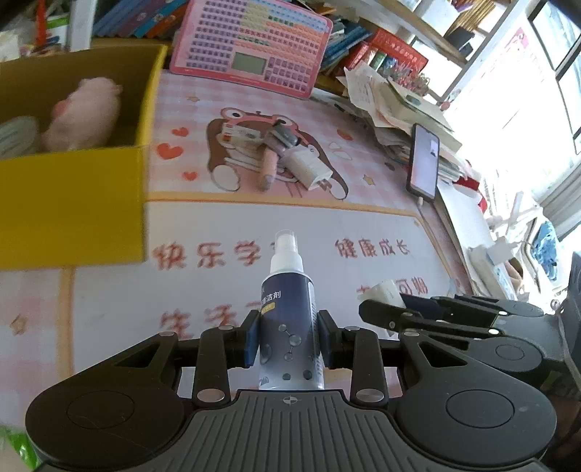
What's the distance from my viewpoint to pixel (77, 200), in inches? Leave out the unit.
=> 4.9
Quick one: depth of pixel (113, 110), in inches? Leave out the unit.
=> 8.2
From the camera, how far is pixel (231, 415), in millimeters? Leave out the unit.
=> 53
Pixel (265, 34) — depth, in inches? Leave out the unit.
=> 16.8
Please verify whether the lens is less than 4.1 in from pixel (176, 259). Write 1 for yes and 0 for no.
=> 0
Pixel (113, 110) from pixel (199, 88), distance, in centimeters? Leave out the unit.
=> 25.1
